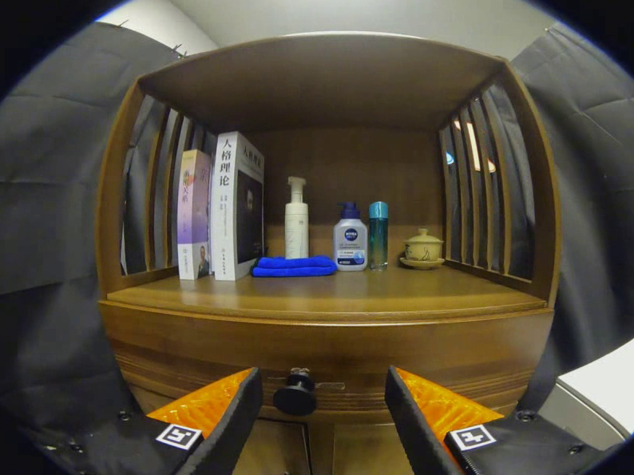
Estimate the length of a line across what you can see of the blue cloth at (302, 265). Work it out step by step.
True span ≈ 13.1 cm
Opposite edges: (254, 267), (335, 265)
Span in the image = √((335 - 254)² + (267 - 265)²) = 81 px
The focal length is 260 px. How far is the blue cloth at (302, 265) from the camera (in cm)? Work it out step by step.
Depth = focal length × true span / span in the image = 260 × 13.1 / 81 = 42.0 cm
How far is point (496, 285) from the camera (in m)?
0.31
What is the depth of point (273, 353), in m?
0.23
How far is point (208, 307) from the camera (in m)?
0.24
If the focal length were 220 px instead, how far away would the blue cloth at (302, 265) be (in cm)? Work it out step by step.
Depth = focal length × true span / span in the image = 220 × 13.1 / 81 = 35.6 cm
